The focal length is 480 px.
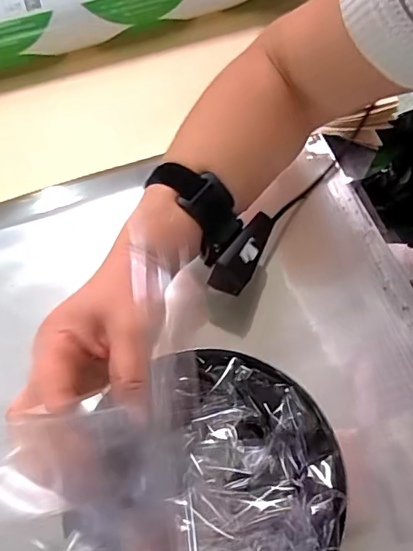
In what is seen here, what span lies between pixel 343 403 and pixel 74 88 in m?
0.46

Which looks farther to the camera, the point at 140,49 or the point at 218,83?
the point at 140,49

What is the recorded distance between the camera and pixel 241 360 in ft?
1.09

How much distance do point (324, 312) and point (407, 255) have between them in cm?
10.4

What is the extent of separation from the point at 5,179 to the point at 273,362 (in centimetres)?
37.6

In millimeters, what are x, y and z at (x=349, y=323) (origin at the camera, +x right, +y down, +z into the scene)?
(150, 51, 497)

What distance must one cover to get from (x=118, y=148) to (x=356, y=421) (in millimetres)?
413

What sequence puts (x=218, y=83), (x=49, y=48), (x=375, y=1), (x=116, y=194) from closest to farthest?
(x=375, y=1), (x=218, y=83), (x=116, y=194), (x=49, y=48)

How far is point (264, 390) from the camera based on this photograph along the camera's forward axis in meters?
0.33

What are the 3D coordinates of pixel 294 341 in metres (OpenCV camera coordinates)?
(0.094, 0.071, 0.507)

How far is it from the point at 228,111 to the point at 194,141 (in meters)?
0.04

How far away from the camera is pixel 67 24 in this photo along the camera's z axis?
539mm

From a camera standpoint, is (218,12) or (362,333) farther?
(218,12)

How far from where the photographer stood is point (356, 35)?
30.8cm

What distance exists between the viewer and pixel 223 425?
34.1 cm

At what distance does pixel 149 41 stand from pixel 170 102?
0.07 meters

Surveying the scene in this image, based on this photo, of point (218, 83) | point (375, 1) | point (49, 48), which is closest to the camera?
point (375, 1)

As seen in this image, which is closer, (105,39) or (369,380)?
(369,380)

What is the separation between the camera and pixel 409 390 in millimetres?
469

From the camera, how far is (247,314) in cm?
45.9

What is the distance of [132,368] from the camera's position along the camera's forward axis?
285 millimetres

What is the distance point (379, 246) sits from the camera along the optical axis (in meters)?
0.44

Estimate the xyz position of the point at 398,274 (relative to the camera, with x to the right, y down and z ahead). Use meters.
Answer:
(0.174, 0.000, 0.432)
